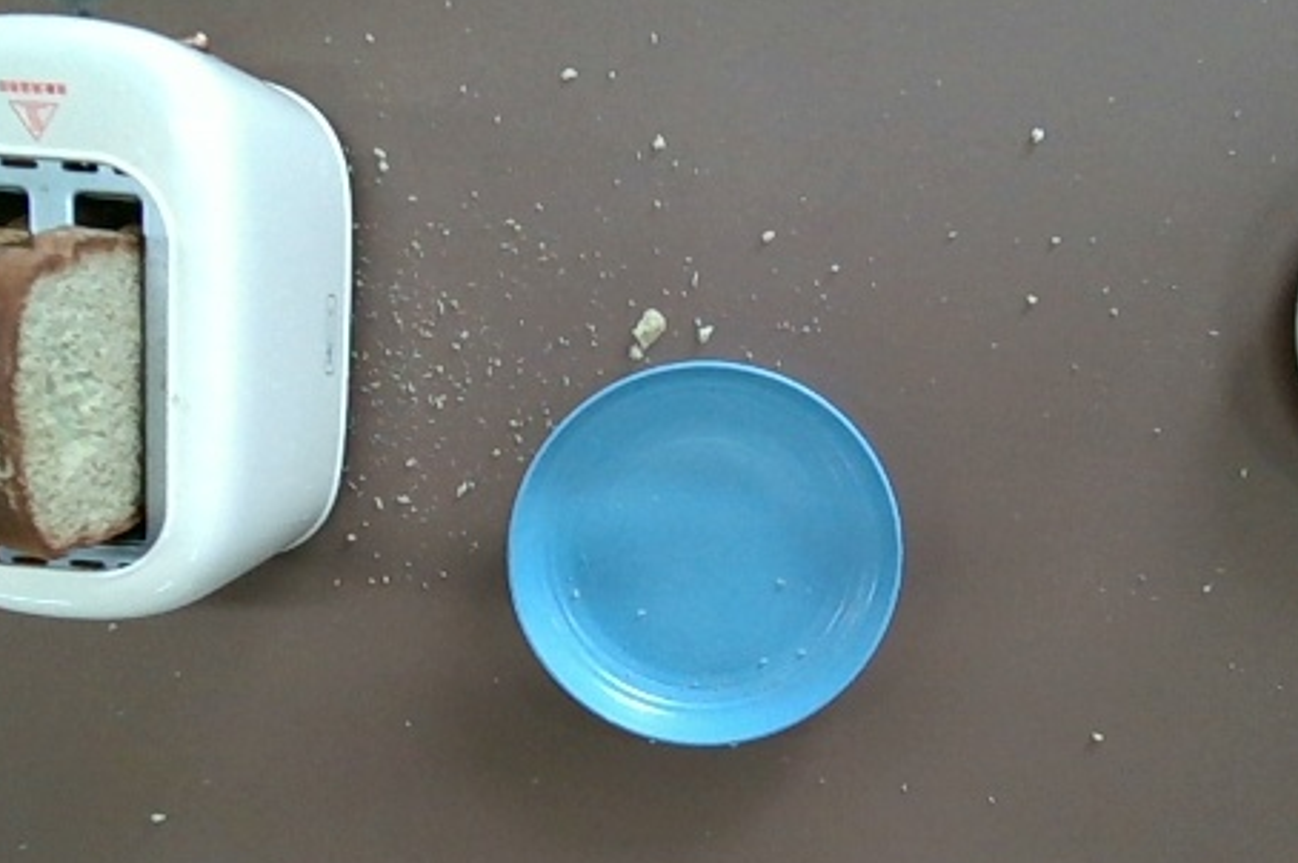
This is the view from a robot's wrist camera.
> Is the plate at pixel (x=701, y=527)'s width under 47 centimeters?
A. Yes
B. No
A. Yes
